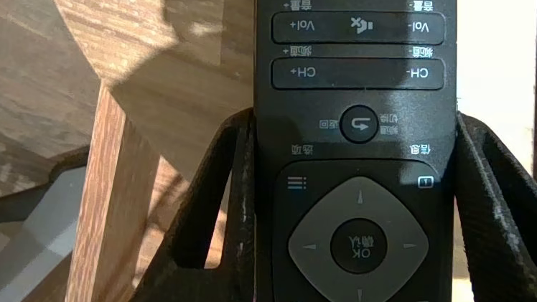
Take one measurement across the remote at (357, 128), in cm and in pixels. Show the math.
Physical span ≈ 3.7 cm
Opposite edges: (256, 128), (455, 129)
Span in pixels = √((455 - 256)² + (129 - 128)²) = 199 px
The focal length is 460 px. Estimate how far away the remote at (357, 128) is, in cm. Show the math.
Distance = focal length × physical span / span in pixels = 460 × 3.7 / 199 = 8.6 cm
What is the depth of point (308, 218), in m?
0.085
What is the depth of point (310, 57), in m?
0.086
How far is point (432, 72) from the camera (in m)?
0.086
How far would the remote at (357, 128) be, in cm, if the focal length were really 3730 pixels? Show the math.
Distance = focal length × physical span / span in pixels = 3730 × 3.7 / 199 = 69.4 cm
